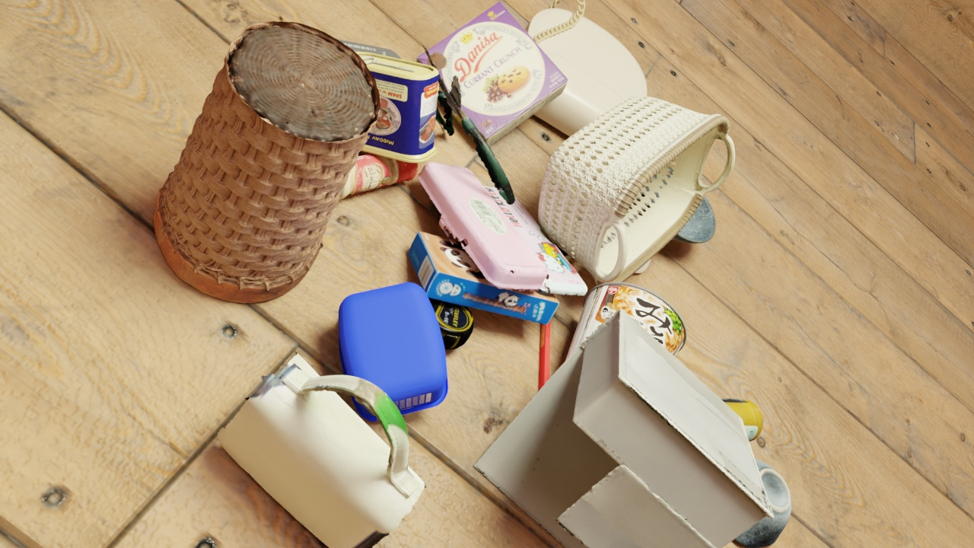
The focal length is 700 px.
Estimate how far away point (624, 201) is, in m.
0.779
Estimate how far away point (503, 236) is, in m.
0.771
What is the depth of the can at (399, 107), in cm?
75.8
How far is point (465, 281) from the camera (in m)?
0.740
